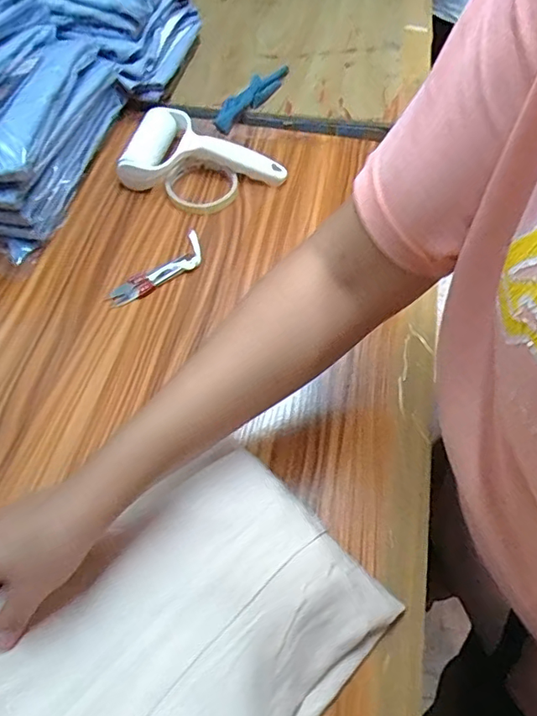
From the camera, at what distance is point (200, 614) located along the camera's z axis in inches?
12.83

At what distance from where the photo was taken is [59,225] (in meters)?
0.56

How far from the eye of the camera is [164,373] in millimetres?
473

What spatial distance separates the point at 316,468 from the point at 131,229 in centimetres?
34.5

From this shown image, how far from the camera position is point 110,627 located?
0.33m

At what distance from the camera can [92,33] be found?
605 mm

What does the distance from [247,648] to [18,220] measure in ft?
1.49

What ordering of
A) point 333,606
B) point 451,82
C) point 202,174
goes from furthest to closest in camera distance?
point 202,174 > point 333,606 > point 451,82

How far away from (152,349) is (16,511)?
0.20m

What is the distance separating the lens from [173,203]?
0.60 m

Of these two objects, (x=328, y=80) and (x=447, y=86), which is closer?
(x=447, y=86)

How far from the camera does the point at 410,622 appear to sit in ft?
1.18

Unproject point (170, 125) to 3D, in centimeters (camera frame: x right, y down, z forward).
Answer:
(-12.5, -29.7, 64.4)

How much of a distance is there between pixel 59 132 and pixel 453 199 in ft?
1.50

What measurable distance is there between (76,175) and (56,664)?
0.50 metres

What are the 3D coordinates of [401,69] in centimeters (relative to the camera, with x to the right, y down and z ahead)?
(19.2, -41.8, 73.7)

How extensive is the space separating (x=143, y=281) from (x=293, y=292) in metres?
0.25

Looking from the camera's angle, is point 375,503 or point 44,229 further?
point 44,229

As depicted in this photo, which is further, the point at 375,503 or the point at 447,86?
the point at 375,503

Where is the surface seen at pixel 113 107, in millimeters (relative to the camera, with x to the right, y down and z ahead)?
(-195, -316, 635)

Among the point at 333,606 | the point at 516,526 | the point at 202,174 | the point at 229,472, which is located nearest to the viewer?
the point at 516,526

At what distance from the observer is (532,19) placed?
7.89 inches

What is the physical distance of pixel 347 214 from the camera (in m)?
0.32
